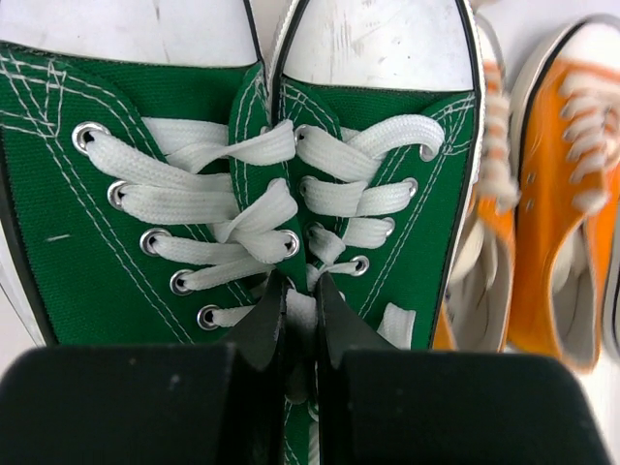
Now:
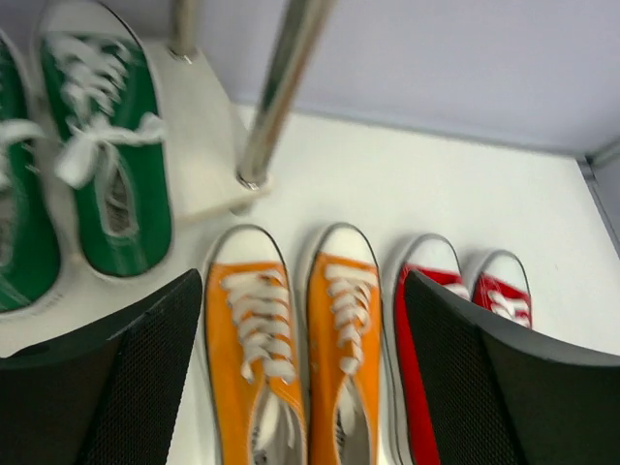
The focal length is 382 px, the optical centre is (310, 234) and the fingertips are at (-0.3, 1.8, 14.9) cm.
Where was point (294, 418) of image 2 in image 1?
[500, 255]
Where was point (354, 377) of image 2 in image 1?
[588, 221]
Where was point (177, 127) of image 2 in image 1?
out of view
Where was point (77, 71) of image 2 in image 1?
out of view
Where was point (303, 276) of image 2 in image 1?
[523, 93]
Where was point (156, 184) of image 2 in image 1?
out of view
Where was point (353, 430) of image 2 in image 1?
[560, 290]
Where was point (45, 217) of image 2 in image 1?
out of view
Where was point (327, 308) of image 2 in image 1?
[560, 132]
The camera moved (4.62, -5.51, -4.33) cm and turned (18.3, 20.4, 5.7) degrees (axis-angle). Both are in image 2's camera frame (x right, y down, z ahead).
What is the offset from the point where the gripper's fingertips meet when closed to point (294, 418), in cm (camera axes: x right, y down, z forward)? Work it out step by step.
Match in image 1: (500, 255)
Lens distortion: small
With the camera's turn undone = (500, 255) rotated by (-18.3, -20.4, -5.7) degrees = (363, 364)
Parallax in x = 363 − 294 = 69 px
Pixels from centre = 363 − 310 = 53 px
Depth = (focal length × move right − pixels from centre × move ahead) ÷ parallax = (382 × 4.62 − 53 × (-4.33)) ÷ 69 = (1764.84 − (-229.49)) ÷ 69 = 1994.33 ÷ 69 = 28.9 cm
Right of the camera ≈ -1.3 cm
Down from the camera ≈ 14.0 cm
Offset = (right, down, depth) − fingertips = (-1.3, 14.0, 28.9) − (-0.3, 1.8, 14.9) = (-1.0, 12.2, 14.0) cm
Would the fingertips close on that exact spot? no
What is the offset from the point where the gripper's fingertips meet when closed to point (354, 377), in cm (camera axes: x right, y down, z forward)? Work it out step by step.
Match in image 1: (588, 221)
Lens distortion: small
With the camera's turn undone = (588, 221) rotated by (-18.3, -20.4, -5.7) degrees = (425, 321)
Parallax in x = 425 − 354 = 71 px
Pixels from centre = 425 − 310 = 115 px
Depth = (focal length × move right − pixels from centre × move ahead) ÷ parallax = (382 × 4.62 − 115 × (-4.33)) ÷ 71 = (1764.84 − (-497.95)) ÷ 71 = 2262.79 ÷ 71 = 31.9 cm
Right of the camera = (x − centre x) × depth ÷ focal length = (354 − 310) × 31.9 ÷ 382 = 3.7 cm
Down from the camera = (y − centre y) × depth ÷ focal length = (377 − 234) × 31.9 ÷ 382 = 11.9 cm
Offset = (right, down, depth) − fingertips = (3.7, 11.9, 31.9) − (-0.3, 1.8, 14.9) = (4.0, 10.1, 17.0) cm
Would the fingertips close on that exact spot? no
